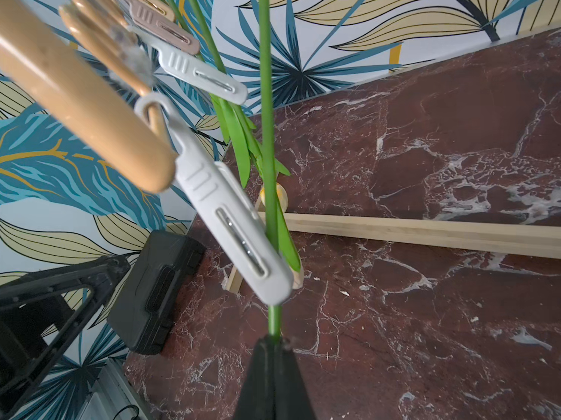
point (322, 68) or point (441, 341) nearer to camera
(A) point (441, 341) (B) point (322, 68)
A
Compute the depth of point (122, 169) in camera coordinates.
(A) 233 mm (B) 456 mm (C) 61 mm (D) 119 mm
C
Point (300, 129) or point (470, 348): which one is nearer the camera?
(A) point (470, 348) (B) point (300, 129)
A
What depth does the camera see point (558, 342) at?
(A) 137 mm (B) 237 mm
B
Give an estimate of the distance between point (441, 341) and point (122, 169).
(A) 338 mm (B) 135 mm (C) 214 mm
A
what is distance of point (509, 8) to the camera
(A) 395 mm (B) 784 mm (C) 1556 mm
A
Please give distance of point (509, 8) from point (300, 129).
(A) 380 mm (B) 241 mm
A
How much distance lies between point (558, 342) and point (470, 348), point to point?
(A) 44 mm (B) 20 mm (C) 30 mm (D) 66 mm
D
